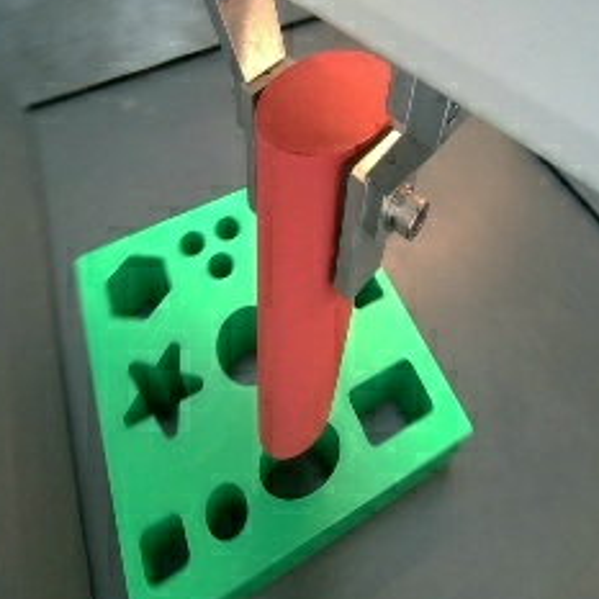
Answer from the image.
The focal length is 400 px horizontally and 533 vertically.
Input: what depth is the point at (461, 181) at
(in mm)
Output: 463 mm
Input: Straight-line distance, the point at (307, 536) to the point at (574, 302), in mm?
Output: 318 mm
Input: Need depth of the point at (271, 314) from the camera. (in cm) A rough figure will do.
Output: 17 cm
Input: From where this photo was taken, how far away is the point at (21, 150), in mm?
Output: 446 mm
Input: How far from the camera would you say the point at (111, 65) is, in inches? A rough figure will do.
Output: 21 in
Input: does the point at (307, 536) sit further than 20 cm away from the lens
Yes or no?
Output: yes
